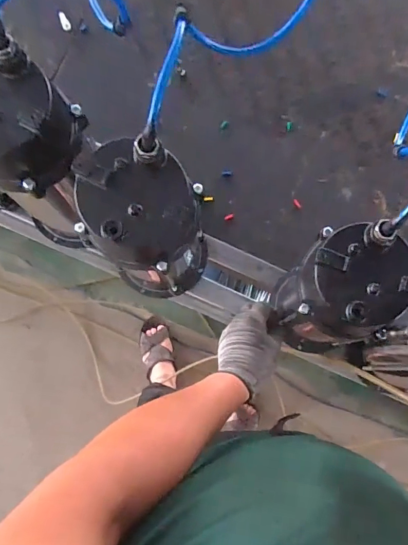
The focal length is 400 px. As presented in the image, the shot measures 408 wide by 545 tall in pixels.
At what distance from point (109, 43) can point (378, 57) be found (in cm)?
45.9

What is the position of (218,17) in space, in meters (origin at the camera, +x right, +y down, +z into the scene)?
(0.031, -0.417, 0.754)

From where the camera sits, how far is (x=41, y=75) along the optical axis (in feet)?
1.450

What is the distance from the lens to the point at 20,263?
4.743ft

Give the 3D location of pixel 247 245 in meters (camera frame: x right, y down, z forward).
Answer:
(0.077, -0.039, 0.678)

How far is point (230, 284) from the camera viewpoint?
671 millimetres

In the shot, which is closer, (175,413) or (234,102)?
(175,413)

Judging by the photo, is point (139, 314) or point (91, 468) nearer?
point (91, 468)

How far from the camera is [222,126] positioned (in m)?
0.713

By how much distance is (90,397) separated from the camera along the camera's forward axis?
1.302 m

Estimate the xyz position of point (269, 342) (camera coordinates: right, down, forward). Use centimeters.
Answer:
(9.5, 10.3, 55.0)

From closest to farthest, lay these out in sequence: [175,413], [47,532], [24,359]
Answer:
[47,532] → [175,413] → [24,359]

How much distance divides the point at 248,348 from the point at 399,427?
1177mm

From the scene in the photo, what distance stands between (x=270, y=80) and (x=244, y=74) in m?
0.050

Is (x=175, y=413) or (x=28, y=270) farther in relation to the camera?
(x=28, y=270)

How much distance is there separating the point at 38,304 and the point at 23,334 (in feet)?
0.350

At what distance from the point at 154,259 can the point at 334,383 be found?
3.928 feet

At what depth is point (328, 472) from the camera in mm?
308

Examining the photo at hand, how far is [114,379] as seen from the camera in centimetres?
132.1

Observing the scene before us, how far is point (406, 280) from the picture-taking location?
392 millimetres

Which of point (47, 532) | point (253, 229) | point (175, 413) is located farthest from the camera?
point (253, 229)

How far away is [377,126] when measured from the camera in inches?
27.51

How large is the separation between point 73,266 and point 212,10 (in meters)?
0.908
